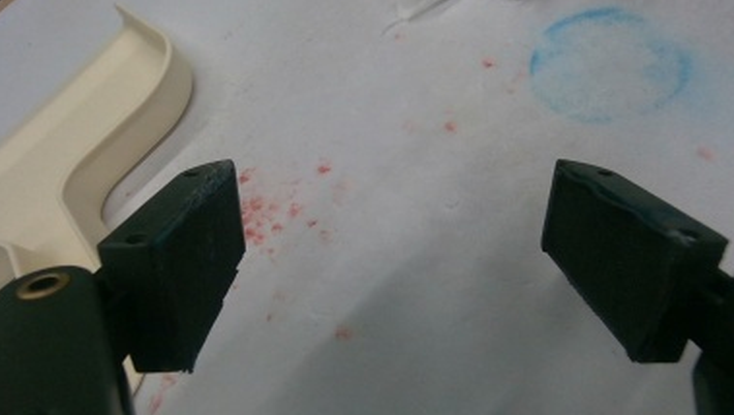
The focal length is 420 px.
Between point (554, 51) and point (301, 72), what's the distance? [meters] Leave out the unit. 0.098
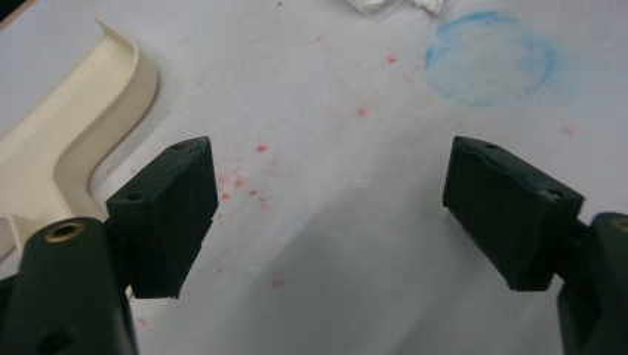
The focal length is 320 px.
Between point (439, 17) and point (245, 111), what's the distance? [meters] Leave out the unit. 0.098
